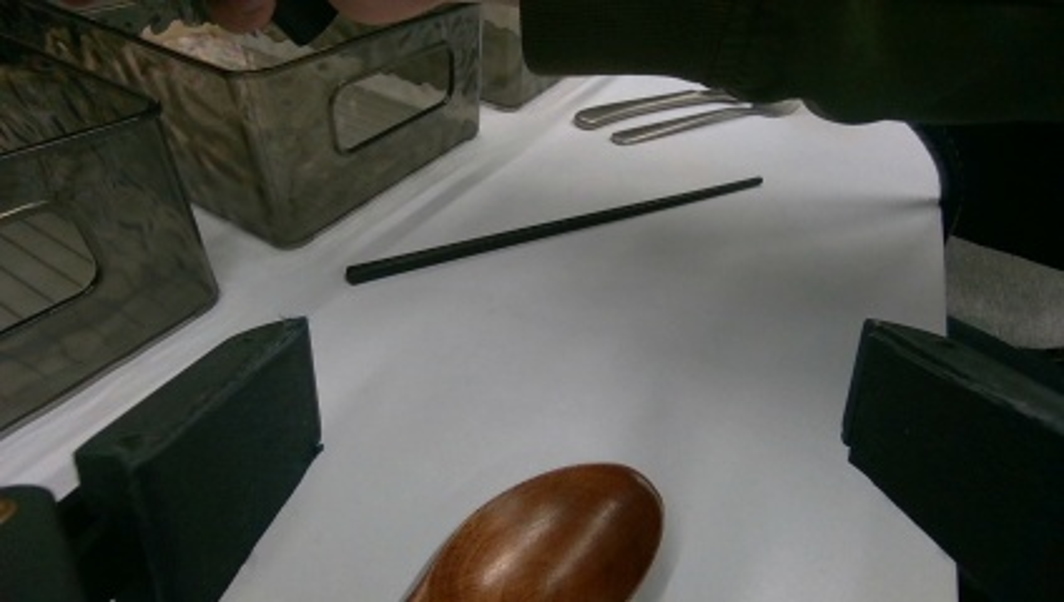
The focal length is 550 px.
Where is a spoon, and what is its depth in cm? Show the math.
Position in the image: (560, 543)
Opposite edges: (455, 533), (661, 533)
Size in pixels = 661 - 455 = 206 px
Real size ≈ 5.5 cm
Depth = focal length * real size / size in pixels = 550 * 5.5 / 206 = 14.7 cm
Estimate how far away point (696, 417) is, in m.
0.196
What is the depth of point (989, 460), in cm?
6.2
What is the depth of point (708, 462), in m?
0.183
